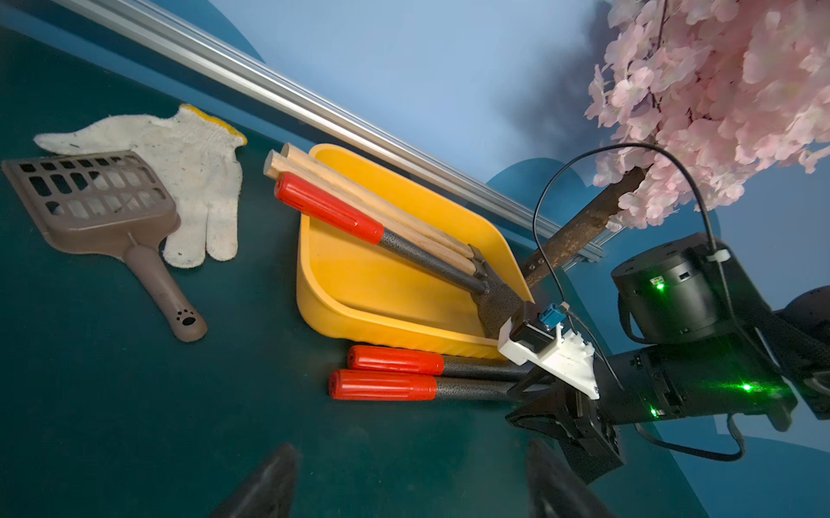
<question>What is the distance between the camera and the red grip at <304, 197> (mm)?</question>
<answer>255</answer>
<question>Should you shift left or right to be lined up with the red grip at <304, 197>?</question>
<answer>left</answer>
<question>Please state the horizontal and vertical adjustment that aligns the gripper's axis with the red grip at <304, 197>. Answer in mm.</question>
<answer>left by 93 / up by 35</answer>
